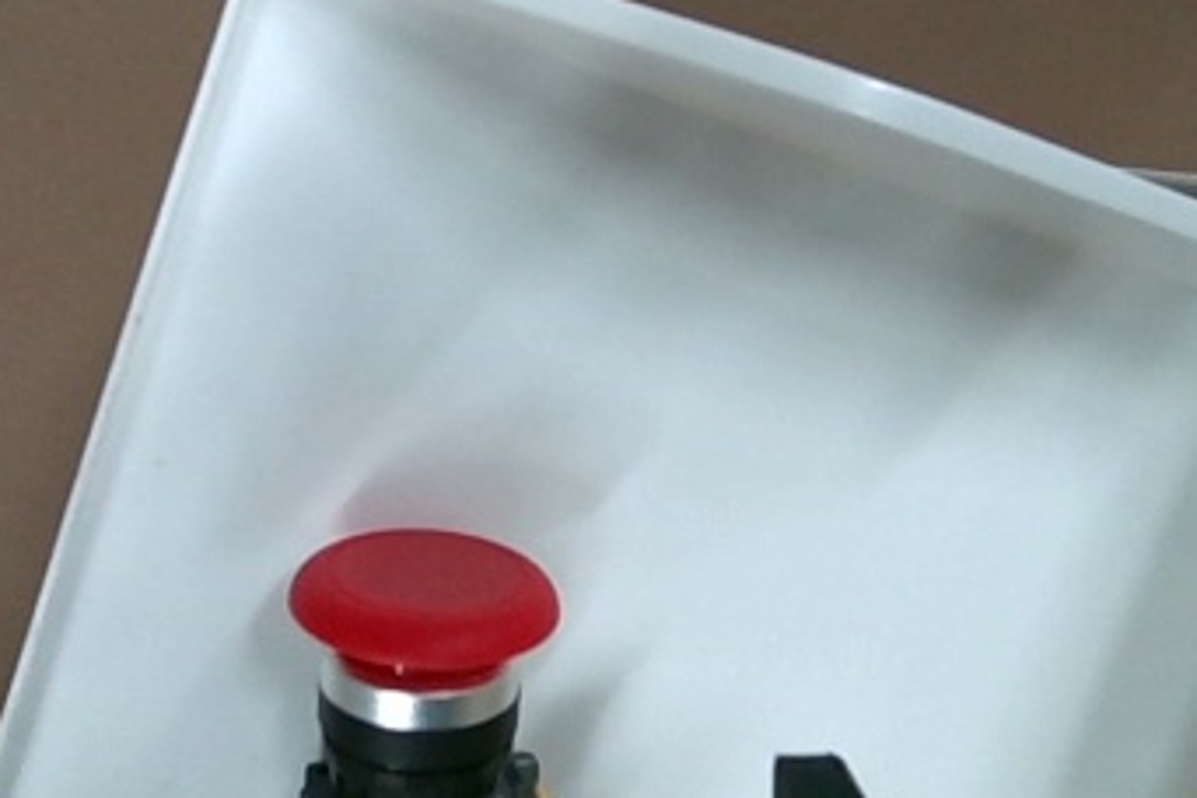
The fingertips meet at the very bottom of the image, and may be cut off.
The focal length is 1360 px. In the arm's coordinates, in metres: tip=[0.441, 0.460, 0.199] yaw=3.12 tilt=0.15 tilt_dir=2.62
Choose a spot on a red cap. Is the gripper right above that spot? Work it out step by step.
Red cap: pixel (428, 607)
Where the gripper would land: (361, 697)
Offset right in the image ≈ 0.010 m
Offset up in the image ≈ 0.011 m
Image right, in the arm's axes = (cos(yaw), sin(yaw)) = (cos(3.12), sin(3.12)) = (-1.000, 0.022)
Image up, in the arm's axes = (-sin(yaw), cos(yaw)) = (-0.022, -1.000)
Move = offset right · image right + offset up · image up = 0.010 · (-1.000, 0.022) + 0.011 · (-0.022, -1.000) = (-0.010, -0.011) m
Goal = tip + move = (0.441, 0.460) + (-0.010, -0.011) = (0.431, 0.449) m
Distance to move = √((-0.010)² + (-0.011)²) = 0.015 m
Lined up (within 0.02 m)? 0.015 < 0.02, so yes
